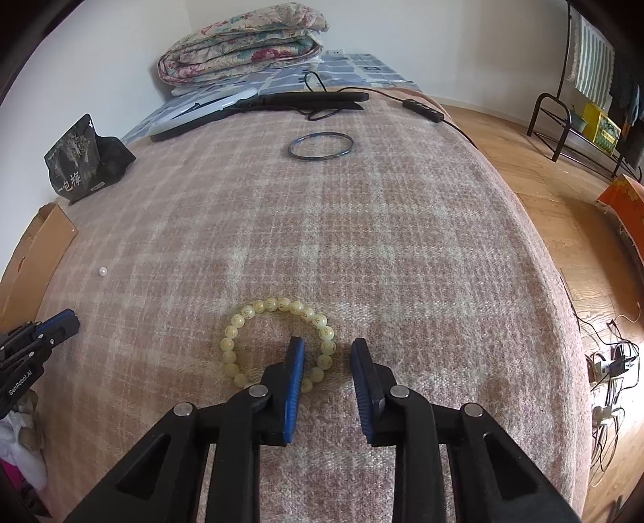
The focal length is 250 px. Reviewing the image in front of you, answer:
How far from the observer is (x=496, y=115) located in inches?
44.84

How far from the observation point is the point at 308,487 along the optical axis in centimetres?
8.7

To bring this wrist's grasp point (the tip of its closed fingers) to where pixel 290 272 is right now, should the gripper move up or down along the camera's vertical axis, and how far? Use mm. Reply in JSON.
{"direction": "up", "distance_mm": 41}

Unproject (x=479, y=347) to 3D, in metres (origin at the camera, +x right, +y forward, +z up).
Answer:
(0.087, 0.116, -0.038)

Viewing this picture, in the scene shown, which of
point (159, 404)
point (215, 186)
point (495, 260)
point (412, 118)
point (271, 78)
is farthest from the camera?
point (271, 78)

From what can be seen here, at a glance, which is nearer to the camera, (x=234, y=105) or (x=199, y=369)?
(x=199, y=369)

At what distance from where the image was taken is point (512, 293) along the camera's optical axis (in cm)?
12.9

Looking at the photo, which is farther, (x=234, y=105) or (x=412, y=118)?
(x=234, y=105)

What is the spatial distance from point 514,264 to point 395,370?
0.387 ft

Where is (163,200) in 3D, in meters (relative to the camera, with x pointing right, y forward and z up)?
(-0.173, 0.218, 0.085)

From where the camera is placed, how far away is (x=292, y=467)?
93 millimetres

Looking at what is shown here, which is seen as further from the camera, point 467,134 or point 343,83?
point 467,134

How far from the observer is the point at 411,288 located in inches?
5.49

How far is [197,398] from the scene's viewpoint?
11.4 centimetres

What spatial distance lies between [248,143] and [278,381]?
0.286 m

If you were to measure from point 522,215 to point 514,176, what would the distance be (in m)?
0.904

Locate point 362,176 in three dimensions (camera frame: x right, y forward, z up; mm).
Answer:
(34, 198, 88)

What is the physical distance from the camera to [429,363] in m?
0.116

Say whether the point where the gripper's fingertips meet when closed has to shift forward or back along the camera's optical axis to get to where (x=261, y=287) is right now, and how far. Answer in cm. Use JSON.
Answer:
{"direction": "forward", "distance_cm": 1.9}

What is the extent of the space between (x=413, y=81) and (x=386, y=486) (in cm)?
174.9

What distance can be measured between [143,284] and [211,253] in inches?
2.62

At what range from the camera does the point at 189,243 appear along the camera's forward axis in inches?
6.92

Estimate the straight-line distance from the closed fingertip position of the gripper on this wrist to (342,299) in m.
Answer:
0.029

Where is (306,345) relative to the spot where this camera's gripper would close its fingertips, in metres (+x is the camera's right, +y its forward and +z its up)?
(-0.010, -0.002, 0.002)

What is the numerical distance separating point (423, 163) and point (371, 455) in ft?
0.771

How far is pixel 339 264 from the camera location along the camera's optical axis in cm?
15.2

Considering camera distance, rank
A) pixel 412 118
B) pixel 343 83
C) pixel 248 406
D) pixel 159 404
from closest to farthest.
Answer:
pixel 248 406 < pixel 159 404 < pixel 412 118 < pixel 343 83
